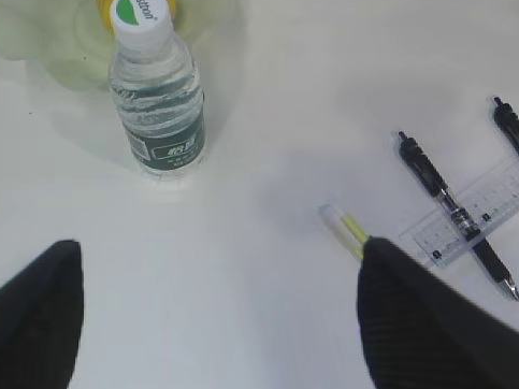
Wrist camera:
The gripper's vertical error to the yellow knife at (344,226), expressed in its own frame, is 13 cm down.
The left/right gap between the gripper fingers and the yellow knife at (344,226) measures 10 cm to the right.
